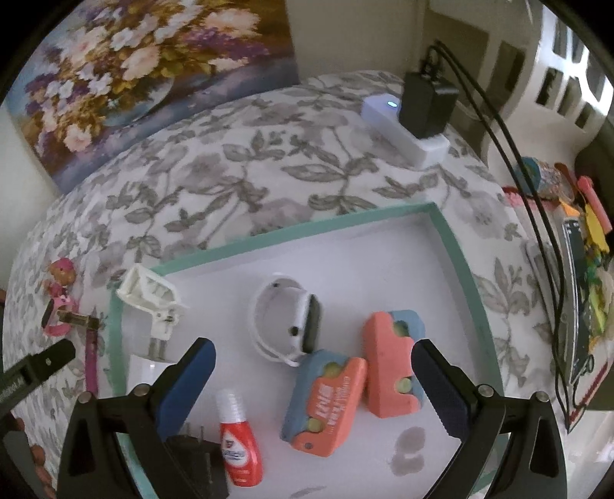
Where along the depth axis is the black adapter at pixel (415, 119), counting from the camera?
=> Roughly 18.6 cm from the viewpoint.
Depth of the black plug at pixel (196, 457) from the viewer?
=> Estimated at 11.0 cm.
How far does the black plug at pixel (196, 457) sit from the red bottle at pixel (240, 445)?
=> Close to 3.6 cm.
Estimate how far from the lens the point at (241, 163) is.
=> 24.1 cm from the camera.
in the picture how much farther away the teal-rimmed white tray at pixel (453, 246) is than the red bottle at pixel (240, 445)
=> Just about 3.6 cm.
